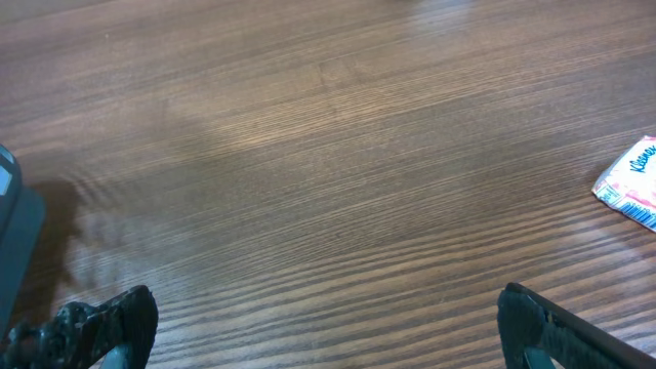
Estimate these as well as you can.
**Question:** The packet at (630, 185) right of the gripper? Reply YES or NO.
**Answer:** YES

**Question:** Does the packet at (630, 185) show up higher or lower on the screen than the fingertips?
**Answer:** higher

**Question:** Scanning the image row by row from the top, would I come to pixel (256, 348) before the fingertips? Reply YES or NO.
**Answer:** NO

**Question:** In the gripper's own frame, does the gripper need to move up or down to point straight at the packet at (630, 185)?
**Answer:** down

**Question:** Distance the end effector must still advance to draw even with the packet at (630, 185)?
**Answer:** 4.7 inches

